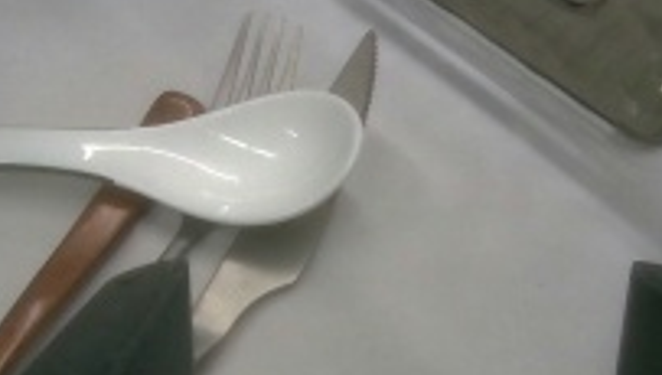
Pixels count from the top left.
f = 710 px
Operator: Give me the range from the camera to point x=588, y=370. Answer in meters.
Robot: 0.176
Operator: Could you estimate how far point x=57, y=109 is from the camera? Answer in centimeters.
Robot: 22.7
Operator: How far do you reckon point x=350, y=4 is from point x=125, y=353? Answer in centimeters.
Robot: 19.7
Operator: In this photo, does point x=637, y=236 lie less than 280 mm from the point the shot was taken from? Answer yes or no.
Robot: yes
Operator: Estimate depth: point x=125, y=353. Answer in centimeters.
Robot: 7.4
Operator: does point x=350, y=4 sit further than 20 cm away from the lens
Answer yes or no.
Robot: yes
